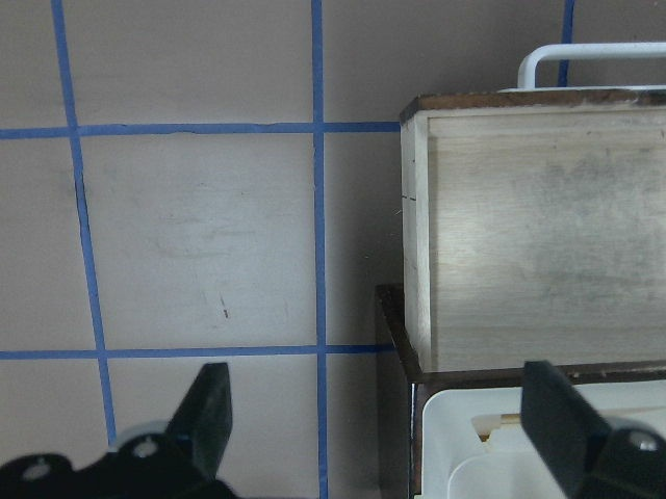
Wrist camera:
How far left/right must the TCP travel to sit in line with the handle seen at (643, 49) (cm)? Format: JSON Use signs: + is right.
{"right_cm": 22.1}

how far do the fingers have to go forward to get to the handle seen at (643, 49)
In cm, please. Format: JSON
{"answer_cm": 26.4}

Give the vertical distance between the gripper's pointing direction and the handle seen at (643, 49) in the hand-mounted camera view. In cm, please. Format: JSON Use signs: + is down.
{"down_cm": -14.6}

